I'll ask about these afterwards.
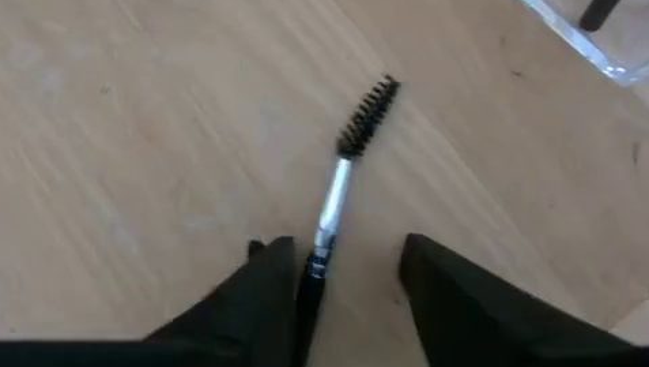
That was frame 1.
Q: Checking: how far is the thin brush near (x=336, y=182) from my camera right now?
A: The depth is 102 mm.
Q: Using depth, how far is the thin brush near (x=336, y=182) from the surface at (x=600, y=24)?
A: I get 76 mm.
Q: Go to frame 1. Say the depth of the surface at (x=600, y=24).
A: The depth is 110 mm.
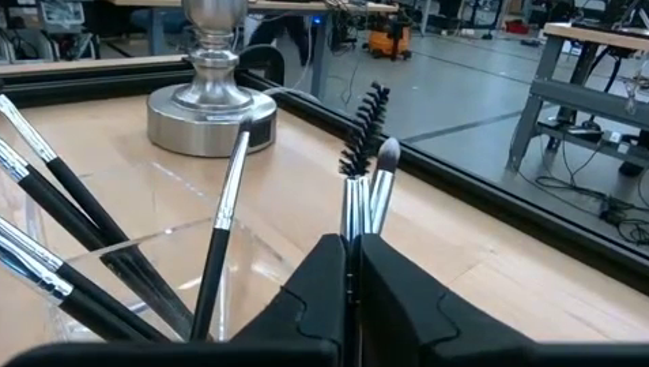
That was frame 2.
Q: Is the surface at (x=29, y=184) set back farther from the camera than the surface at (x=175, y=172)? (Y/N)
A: N
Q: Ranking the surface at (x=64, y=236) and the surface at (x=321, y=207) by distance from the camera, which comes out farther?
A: The surface at (x=321, y=207), it's more distant.
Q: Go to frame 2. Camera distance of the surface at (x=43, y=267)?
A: Approximately 122 mm.
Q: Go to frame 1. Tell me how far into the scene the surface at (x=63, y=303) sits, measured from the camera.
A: Around 98 mm.
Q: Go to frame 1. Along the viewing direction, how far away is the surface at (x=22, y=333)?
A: It's about 97 mm away.
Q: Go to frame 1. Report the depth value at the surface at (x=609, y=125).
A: It's roughly 107 mm from the lens.
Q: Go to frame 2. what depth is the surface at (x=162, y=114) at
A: About 392 mm from the camera.
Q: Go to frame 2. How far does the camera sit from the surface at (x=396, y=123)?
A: I'd say 3091 mm.
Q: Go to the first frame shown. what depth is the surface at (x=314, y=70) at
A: The surface at (x=314, y=70) sits about 107 mm away.
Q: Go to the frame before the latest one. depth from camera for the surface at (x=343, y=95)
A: 106 mm from the camera.
